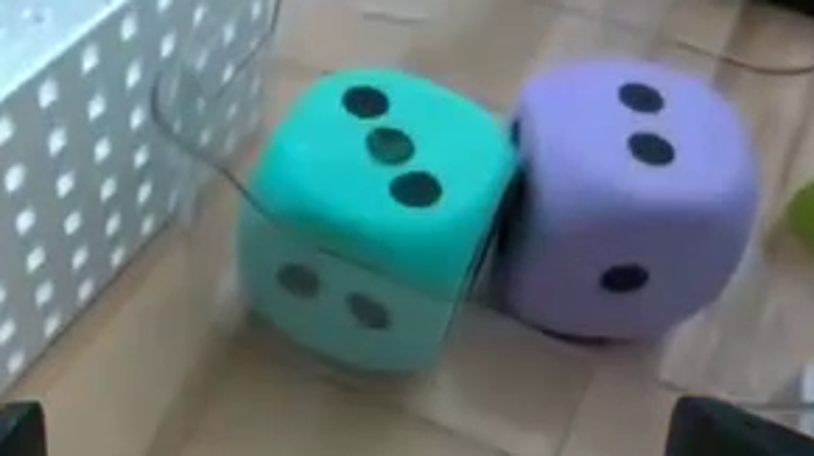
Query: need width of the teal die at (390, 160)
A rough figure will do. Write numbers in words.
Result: Seventy-nine millimetres
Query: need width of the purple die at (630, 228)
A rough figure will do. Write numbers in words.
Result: Eighty-one millimetres
